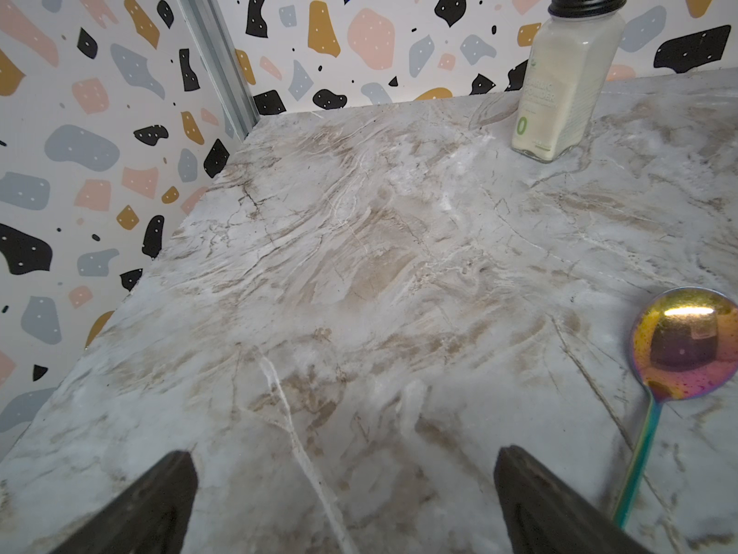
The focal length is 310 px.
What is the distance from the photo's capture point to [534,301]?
0.652ft

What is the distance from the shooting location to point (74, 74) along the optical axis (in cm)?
25.7

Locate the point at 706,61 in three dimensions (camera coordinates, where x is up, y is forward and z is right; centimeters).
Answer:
(19.6, 33.4, 32.6)

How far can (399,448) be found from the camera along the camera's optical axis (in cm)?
15.6

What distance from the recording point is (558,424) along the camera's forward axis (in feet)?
0.51

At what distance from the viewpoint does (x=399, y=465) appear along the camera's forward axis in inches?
5.96

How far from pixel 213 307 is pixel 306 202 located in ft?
0.41

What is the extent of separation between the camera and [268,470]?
6.14 inches

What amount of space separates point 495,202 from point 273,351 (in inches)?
7.98

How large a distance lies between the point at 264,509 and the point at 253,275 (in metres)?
0.15

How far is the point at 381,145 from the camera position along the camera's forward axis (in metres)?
0.34

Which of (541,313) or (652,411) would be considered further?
(541,313)

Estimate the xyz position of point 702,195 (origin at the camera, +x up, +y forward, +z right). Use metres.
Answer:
(0.052, 0.235, 0.230)

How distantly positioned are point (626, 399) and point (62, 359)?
40.6 centimetres

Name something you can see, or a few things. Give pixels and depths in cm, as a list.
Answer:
- iridescent spoon (690, 345): 15.6 cm
- white spice jar (565, 87): 23.5 cm

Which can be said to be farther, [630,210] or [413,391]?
[630,210]

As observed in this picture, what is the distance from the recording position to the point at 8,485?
0.544 ft

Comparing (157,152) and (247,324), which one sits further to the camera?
(157,152)
